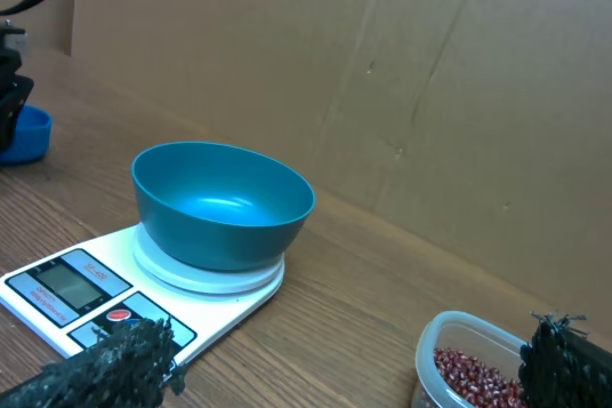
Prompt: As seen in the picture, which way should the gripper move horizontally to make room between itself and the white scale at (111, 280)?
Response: right

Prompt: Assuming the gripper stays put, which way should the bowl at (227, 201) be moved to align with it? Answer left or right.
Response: right

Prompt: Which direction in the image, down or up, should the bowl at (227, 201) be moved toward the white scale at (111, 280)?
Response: down

